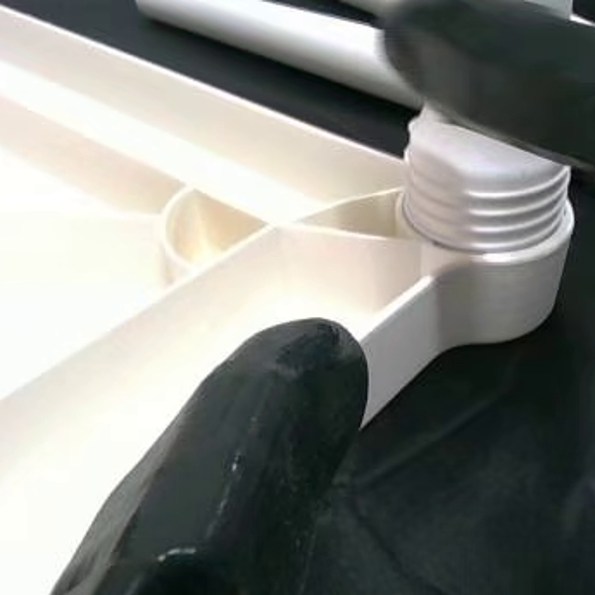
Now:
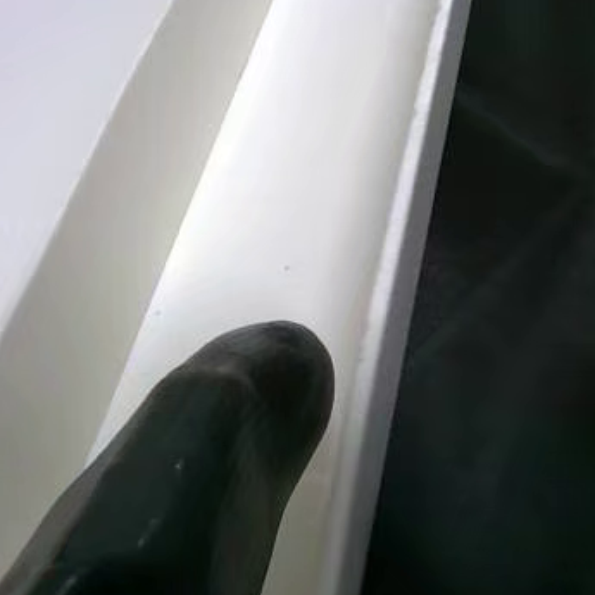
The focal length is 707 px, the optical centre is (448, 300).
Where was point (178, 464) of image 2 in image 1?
on the gripper
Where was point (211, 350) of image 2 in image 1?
on the gripper
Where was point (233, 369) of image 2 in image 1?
on the gripper
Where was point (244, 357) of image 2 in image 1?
on the gripper
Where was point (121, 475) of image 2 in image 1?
on the gripper
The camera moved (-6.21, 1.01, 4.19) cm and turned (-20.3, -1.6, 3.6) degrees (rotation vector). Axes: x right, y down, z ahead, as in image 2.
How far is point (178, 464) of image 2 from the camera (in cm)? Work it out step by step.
Match in image 1: it moves with the camera, so can't triangulate
Depth by eye ≈ 6.4 cm
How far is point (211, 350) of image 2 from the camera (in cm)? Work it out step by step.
Match in image 1: it moves with the camera, so can't triangulate
Depth by eye ≈ 8.4 cm
